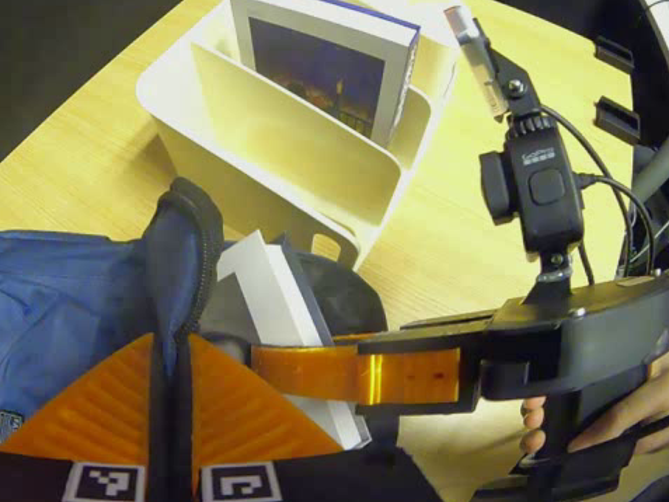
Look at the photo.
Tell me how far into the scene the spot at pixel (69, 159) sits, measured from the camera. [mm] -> roughly 493 mm
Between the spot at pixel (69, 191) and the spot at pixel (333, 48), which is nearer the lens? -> the spot at pixel (333, 48)
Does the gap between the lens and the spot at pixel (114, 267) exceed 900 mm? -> no
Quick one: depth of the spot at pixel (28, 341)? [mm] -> roughly 326 mm
